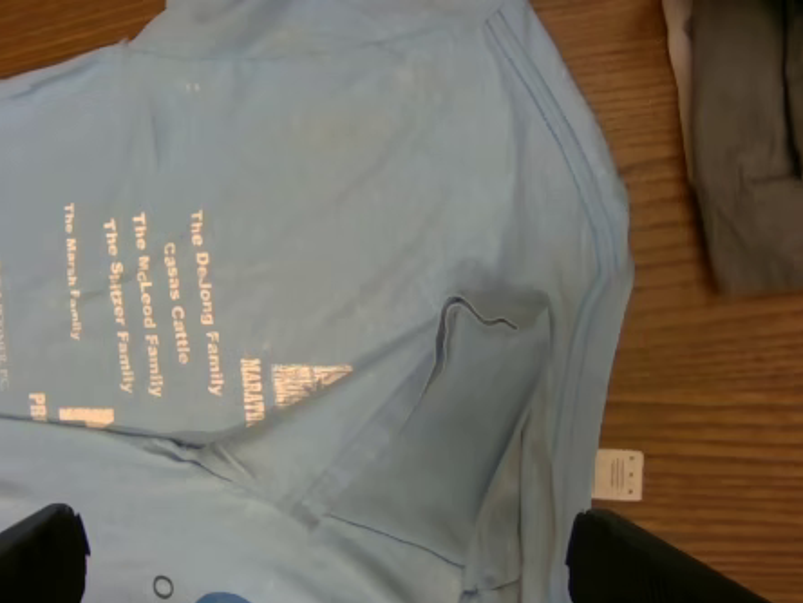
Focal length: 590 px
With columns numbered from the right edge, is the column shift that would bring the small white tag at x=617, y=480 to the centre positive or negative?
positive

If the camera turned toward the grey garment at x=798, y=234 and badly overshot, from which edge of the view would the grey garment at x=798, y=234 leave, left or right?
left

